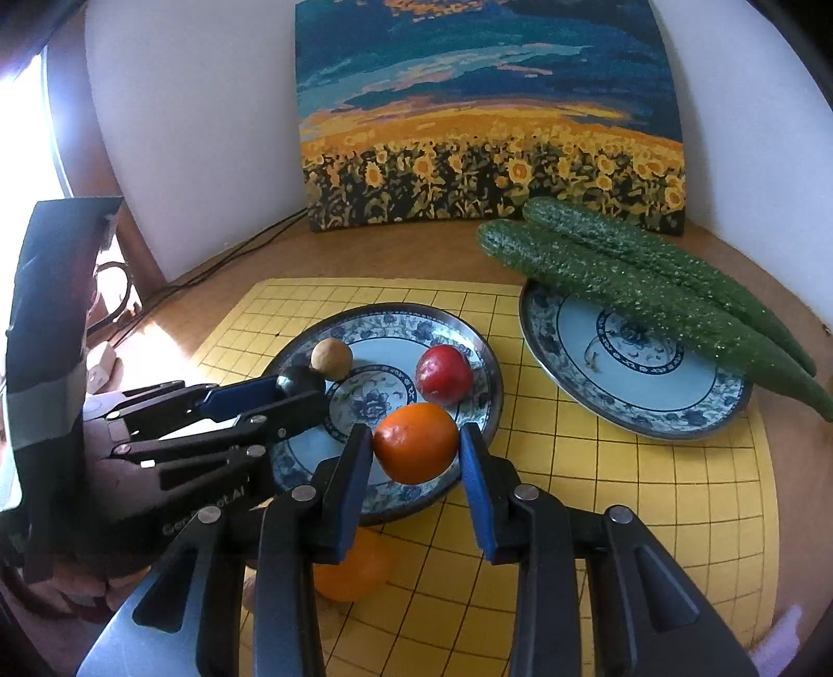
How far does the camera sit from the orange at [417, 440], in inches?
4.4 inches
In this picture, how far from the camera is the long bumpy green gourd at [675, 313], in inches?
5.2 inches
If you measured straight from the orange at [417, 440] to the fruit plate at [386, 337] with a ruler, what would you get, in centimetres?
11.1 centimetres
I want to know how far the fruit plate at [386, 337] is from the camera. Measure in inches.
8.4 inches
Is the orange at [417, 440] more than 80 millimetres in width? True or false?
false
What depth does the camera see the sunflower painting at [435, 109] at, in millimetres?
290 millimetres
